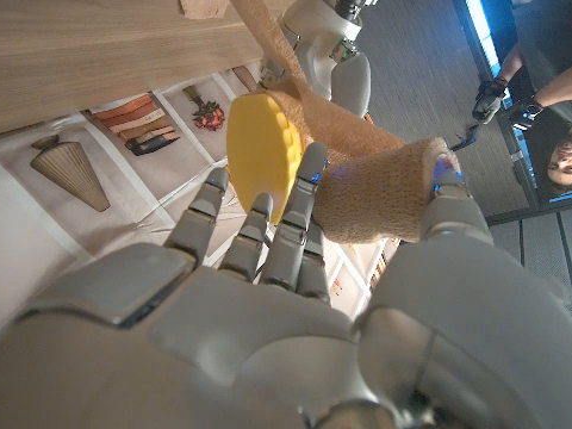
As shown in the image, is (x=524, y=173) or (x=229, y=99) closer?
(x=229, y=99)

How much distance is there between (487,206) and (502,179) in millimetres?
212

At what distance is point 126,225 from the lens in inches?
20.62

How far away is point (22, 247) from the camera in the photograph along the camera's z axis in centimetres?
43.0

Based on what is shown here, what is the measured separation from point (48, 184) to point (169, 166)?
0.20 m

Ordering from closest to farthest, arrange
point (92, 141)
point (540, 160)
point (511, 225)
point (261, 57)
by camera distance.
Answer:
1. point (92, 141)
2. point (261, 57)
3. point (540, 160)
4. point (511, 225)

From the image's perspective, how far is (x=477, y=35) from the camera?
1.52 metres

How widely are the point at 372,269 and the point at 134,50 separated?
877mm

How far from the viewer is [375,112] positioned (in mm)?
2034

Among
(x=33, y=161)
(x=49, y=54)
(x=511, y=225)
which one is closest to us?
(x=49, y=54)

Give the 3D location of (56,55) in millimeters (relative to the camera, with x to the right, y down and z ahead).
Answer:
(-303, -194, 375)

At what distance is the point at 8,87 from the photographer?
0.38m

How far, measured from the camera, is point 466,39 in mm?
1549

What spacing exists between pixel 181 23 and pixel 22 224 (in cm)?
39.5

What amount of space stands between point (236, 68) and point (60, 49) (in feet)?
1.59

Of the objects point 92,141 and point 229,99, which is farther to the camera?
point 229,99

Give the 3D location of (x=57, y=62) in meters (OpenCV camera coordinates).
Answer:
(-0.312, -0.192, 0.388)

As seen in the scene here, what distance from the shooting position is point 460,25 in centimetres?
153.6

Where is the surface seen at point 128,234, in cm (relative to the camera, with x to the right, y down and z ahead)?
(-29.8, 3.5, 51.9)

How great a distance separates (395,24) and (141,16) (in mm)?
1810

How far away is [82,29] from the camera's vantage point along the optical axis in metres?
0.37

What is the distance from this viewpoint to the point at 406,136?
1.98 meters
